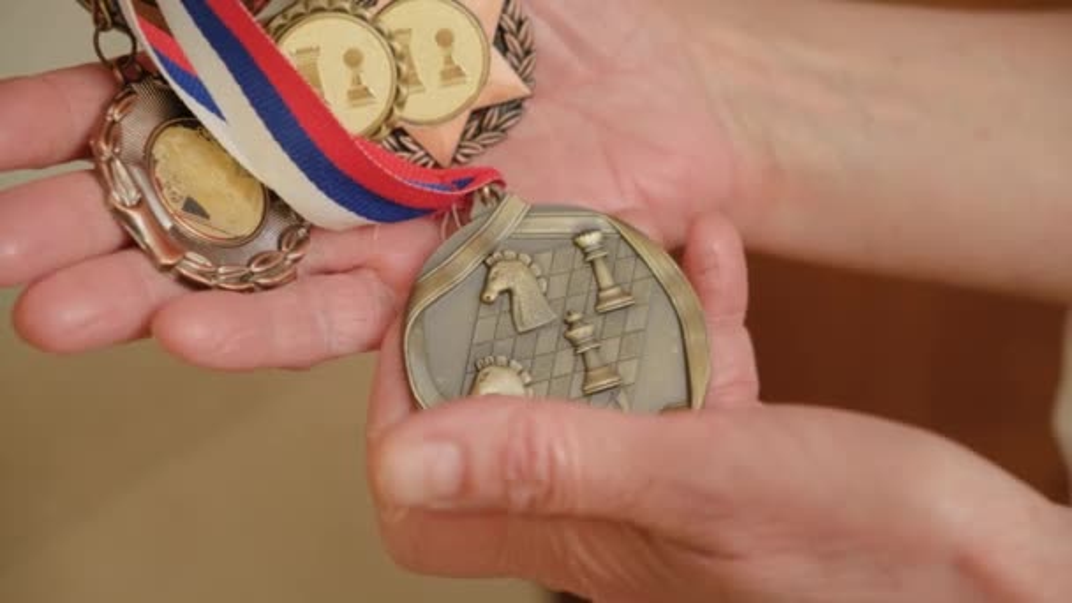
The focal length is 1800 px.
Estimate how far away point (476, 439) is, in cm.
28.7
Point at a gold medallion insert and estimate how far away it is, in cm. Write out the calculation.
Location: (205, 186)
Endpoints: (157, 129), (249, 237)
Apparent span = sqrt((249 - 157)**2 + (237 - 129)**2) = 142 px
Real span ~ 2.8 cm
Distance from the camera = focal length * real span / apparent span = 1800 * 2.8 / 142 = 35.5 cm
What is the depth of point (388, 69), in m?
0.36
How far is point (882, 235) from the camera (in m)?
0.42
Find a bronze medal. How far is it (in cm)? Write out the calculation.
Location: (556, 316)
Endpoints: (411, 298), (704, 330)
Apparent span = sqrt((704 - 411)**2 + (330 - 298)**2) = 295 px
Real span ~ 5.6 cm
Distance from the camera = focal length * real span / apparent span = 1800 * 5.6 / 295 = 34.2 cm
